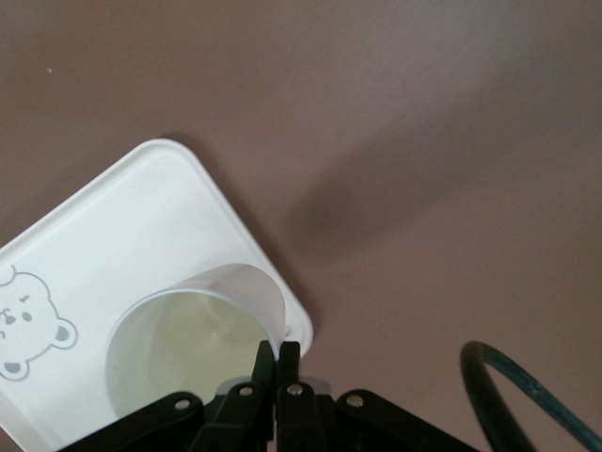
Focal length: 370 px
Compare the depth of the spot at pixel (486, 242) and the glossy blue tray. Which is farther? No glossy blue tray visible
Let me know whether the tray seen at (122, 236) is farther from the camera than 500 mm. Nope
Please determine how far apart the spot at pixel (118, 198) and the spot at pixel (340, 179) are. No need to be exact. About 183 mm
